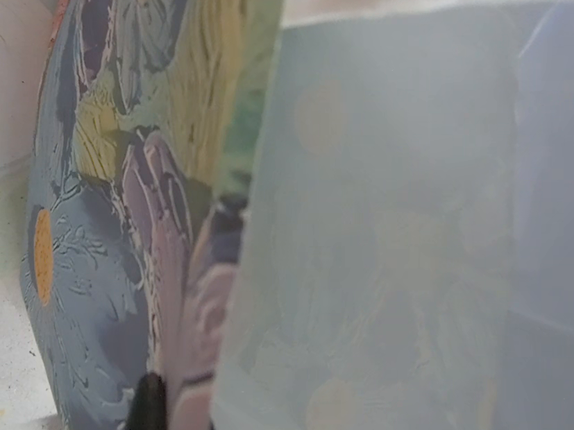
distance from camera to the spot at 6,407, in centimetres?
Answer:
Depth: 27.9 centimetres.
How far is the spot at 230,139 away from the spot at 108,152, in centimetres?
Answer:
That's roughly 5.6 centimetres.
Which has the larger distance to the camera, the spot at 157,32 or the spot at 108,152?
Answer:
My answer is the spot at 108,152.
From the camera's point of view, which is nearer: the spot at 144,383 or the spot at 212,159?
Answer:
The nearer one is the spot at 212,159.
How far is the spot at 230,139 from me, looking through this camera, in centimetres?
Answer:
The depth is 6.5 centimetres.
How far away from the viewer does the spot at 187,55 sit, in centimetres?
Answer:
About 7.5 centimetres.
how far between the spot at 144,383 and the spot at 212,159
I need it in centimetres.
Answer:
About 4.7 centimetres apart.
